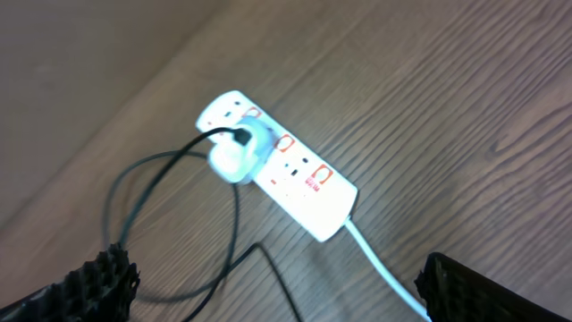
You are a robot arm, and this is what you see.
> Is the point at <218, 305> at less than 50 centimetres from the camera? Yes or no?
Yes
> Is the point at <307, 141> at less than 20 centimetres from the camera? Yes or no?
No
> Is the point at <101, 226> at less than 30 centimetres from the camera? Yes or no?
No
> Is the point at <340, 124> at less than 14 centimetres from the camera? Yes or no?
No
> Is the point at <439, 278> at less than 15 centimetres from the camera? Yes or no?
Yes
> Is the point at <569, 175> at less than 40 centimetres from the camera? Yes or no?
Yes
